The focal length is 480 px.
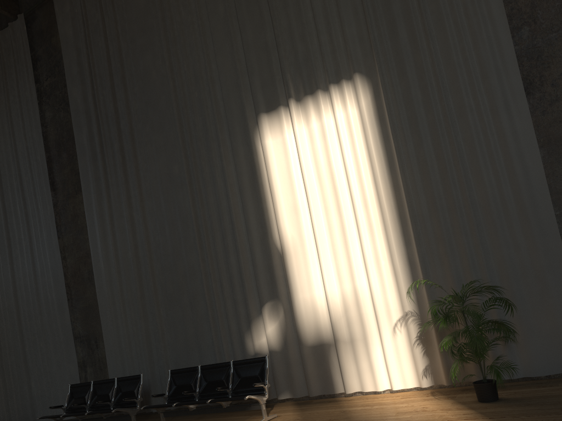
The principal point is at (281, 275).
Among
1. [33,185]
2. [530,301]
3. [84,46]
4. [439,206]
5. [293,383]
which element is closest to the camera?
[530,301]

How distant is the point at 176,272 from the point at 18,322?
4539mm

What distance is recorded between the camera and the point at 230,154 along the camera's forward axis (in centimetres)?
783

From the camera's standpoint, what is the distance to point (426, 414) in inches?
204

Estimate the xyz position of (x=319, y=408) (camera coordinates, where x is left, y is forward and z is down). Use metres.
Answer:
(-0.53, 6.59, 1.81)

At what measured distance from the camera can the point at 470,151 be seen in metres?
6.01

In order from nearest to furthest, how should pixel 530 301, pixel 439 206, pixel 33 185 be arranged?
pixel 530 301
pixel 439 206
pixel 33 185

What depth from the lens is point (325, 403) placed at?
6821 millimetres

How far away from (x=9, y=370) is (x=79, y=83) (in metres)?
6.35

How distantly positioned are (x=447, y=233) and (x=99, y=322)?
6.77 m

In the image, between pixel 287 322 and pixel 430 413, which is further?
pixel 287 322

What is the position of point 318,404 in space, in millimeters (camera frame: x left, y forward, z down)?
(-532, 6829, 1831)

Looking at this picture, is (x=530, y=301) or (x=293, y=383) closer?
(x=530, y=301)

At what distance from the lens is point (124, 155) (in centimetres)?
894

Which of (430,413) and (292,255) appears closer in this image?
(430,413)

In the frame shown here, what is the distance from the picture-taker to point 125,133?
8.92 metres

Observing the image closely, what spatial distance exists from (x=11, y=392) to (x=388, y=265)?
890 centimetres

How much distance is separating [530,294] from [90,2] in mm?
9301

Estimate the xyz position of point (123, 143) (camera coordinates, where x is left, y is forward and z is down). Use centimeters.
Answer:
(293, 897, -245)

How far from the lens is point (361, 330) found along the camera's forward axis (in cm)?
673

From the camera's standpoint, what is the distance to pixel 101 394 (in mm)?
8127

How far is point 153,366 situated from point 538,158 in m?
6.79

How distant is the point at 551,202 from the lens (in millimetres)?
5624
